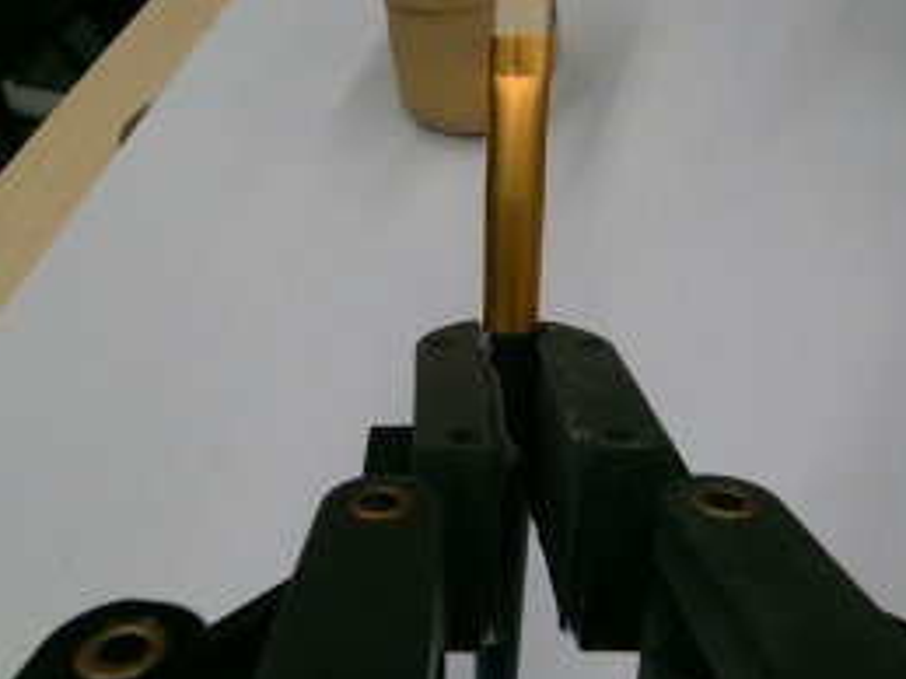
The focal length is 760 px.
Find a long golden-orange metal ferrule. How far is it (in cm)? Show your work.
Pixel: (512, 197)
Opposite edges: (513, 331), (521, 37)
Span in pixels = √((521 - 513)² + (331 - 37)²) = 294 px
Actual span ≈ 3.3 cm
Depth = focal length × actual span / span in pixels = 760 × 3.3 / 294 = 8.5 cm
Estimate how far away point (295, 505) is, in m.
0.26
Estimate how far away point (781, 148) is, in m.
0.30
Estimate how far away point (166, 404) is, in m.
0.29
